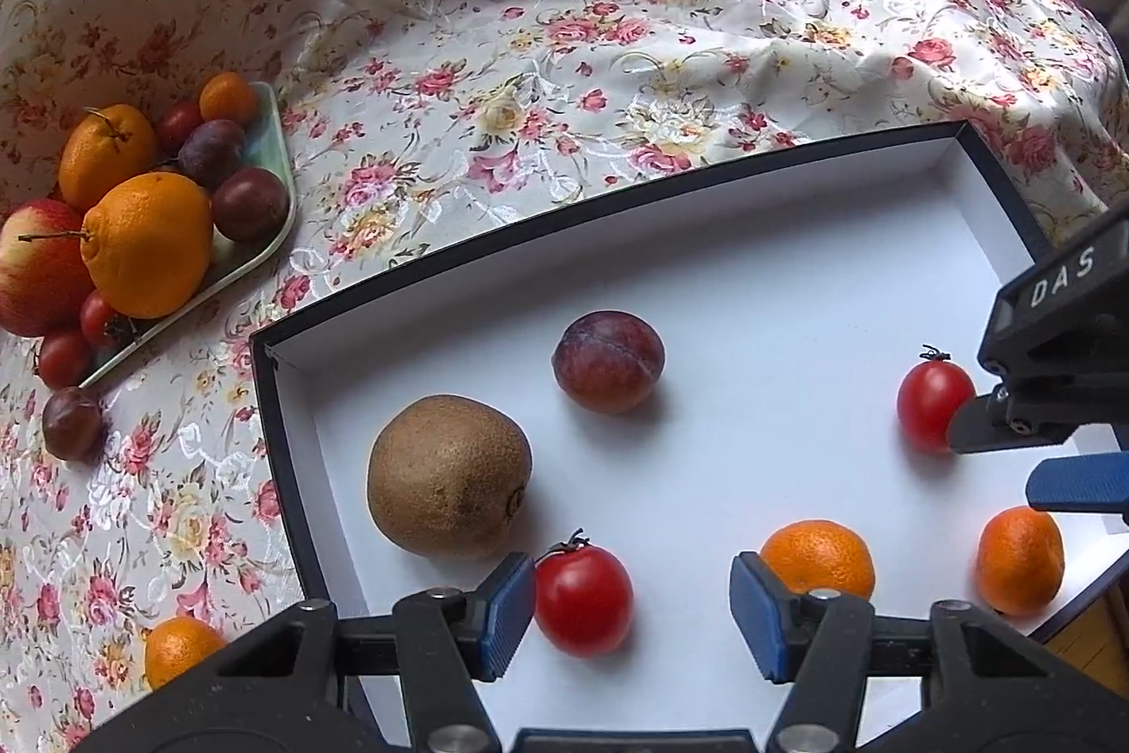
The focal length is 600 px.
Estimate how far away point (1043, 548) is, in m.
0.182
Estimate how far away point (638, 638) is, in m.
0.199
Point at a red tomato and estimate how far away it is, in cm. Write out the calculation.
Position in the image: (583, 610)
Edge pixels: (544, 555), (621, 642)
Apparent size = √((621 − 544)² + (642 − 555)²) = 116 px
Real size ≈ 3.7 cm
Distance = focal length × real size ÷ apparent size = 600 × 3.7 ÷ 116 = 19.1 cm
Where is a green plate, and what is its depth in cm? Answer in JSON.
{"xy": [265, 143], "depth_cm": 24.9}
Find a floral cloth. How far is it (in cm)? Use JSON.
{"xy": [469, 72], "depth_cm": 26.5}
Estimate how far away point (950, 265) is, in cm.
24.5
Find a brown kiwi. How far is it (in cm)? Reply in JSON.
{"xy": [451, 466], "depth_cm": 16.6}
